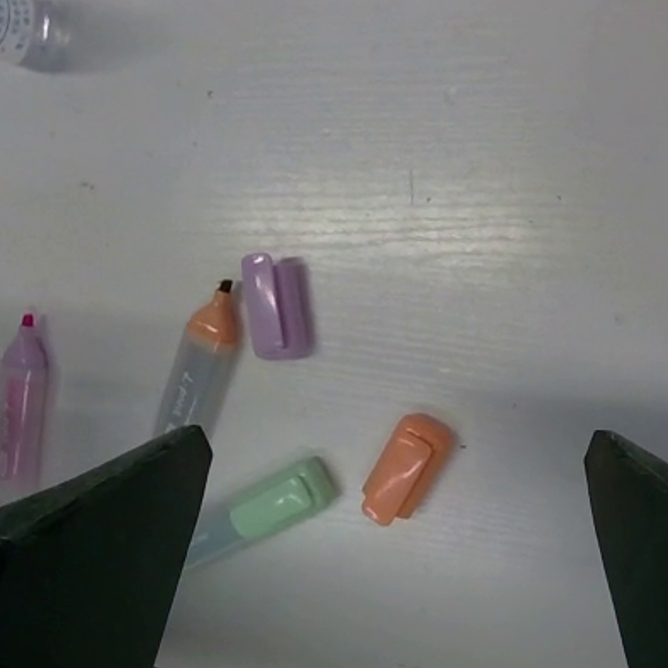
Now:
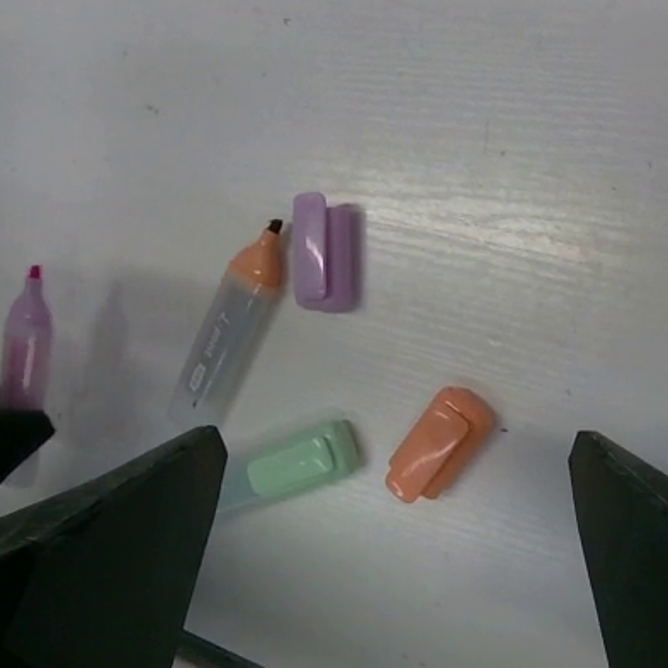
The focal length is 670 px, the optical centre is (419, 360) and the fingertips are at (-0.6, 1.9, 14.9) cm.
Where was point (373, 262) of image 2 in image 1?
[322, 309]
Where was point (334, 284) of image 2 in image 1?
[289, 335]
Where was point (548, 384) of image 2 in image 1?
[496, 401]
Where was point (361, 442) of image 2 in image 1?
[333, 475]
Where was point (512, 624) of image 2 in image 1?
[494, 620]
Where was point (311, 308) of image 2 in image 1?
[270, 359]
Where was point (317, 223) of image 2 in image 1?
[266, 281]
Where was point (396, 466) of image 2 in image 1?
[370, 493]
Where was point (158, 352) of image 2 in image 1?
[130, 411]
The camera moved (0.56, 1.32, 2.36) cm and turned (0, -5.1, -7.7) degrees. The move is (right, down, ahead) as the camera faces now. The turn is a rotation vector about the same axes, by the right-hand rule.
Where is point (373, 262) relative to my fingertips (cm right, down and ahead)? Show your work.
Match in image 1: (322, 309)
Lens distortion: small
With the camera's turn undone = (322, 309) rotated by (0, 5.1, 7.7) degrees = (390, 301)
Disparity in y = 301 - 262 = 39 px
Pixels from centre = 301 - 360 = -59 px
Depth = (focal length · move down - pixels from centre · move ahead) / disparity = (670 · 1.32 - (-59) · 2.36) / 39 = (884.4 - (-139.24)) / 39 = 1023.64 / 39 = 26.2 cm
Right of the camera = (x - centre x) · depth / focal length = (373 - 419) · 26.2 / 670 = -1.8 cm
Down from the camera = (y - centre y) · depth / focal length = (262 - 360) · 26.2 / 670 = -3.8 cm
Offset = (right, down, depth) - fingertips = (-1.8, -3.8, 26.2) - (-0.6, 1.9, 14.9) = (-1.2, -5.7, 11.3) cm
Between the fingers? no
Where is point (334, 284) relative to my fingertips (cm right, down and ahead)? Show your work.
Match in image 1: (289, 335)
Lens distortion: small
With the camera's turn undone = (289, 335) rotated by (0, 5.1, 7.7) degrees = (354, 322)
Disparity in y = 322 - 284 = 38 px
Pixels from centre = 322 - 360 = -38 px
Depth = (focal length · move down - pixels from centre · move ahead) / disparity = (670 · 1.32 - (-38) · 2.36) / 38 = (884.4 - (-89.68)) / 38 = 974.08 / 38 = 25.6 cm
Right of the camera = (x - centre x) · depth / focal length = (334 - 419) · 25.6 / 670 = -3.2 cm
Down from the camera = (y - centre y) · depth / focal length = (284 - 360) · 25.6 / 670 = -2.9 cm
Offset = (right, down, depth) - fingertips = (-3.2, -2.9, 25.6) - (-0.6, 1.9, 14.9) = (-2.6, -4.8, 10.7) cm
Between the fingers? no
